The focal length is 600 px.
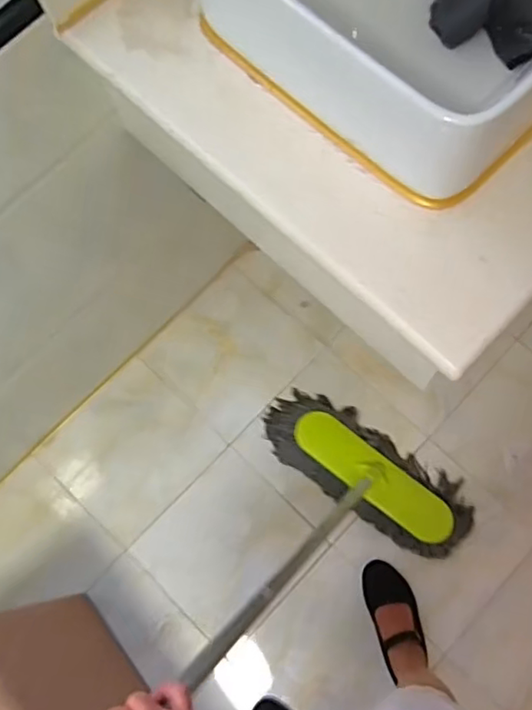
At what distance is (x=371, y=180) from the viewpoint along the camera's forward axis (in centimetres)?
60.1

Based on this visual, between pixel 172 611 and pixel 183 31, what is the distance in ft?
3.333

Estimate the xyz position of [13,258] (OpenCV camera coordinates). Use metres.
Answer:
(-0.351, -0.134, 0.888)

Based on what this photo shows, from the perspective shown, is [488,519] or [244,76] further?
[488,519]

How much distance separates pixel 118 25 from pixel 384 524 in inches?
37.00

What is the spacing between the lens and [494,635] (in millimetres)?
1122

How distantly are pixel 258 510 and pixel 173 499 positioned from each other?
0.180m

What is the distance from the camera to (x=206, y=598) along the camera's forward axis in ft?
3.954

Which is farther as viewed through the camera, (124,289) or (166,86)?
(124,289)

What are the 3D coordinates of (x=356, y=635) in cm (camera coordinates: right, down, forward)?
(17.8, 55.2, 114.5)

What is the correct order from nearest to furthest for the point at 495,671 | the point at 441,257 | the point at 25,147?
1. the point at 441,257
2. the point at 25,147
3. the point at 495,671

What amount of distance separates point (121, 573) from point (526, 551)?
0.819 m

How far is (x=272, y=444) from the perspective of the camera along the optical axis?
1278 millimetres

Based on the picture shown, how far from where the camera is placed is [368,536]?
1.187 meters

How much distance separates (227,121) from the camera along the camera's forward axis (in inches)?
25.47

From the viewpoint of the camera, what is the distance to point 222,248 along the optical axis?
1302mm

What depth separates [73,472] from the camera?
50.62 inches

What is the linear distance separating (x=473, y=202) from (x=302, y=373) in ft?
2.539

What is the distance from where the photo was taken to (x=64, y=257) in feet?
3.164

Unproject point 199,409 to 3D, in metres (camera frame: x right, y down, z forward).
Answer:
(-0.142, 0.121, 1.328)

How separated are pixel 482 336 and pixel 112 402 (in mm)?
949

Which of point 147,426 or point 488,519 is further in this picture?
point 147,426

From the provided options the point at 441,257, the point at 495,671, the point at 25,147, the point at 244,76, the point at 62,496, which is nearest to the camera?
the point at 441,257
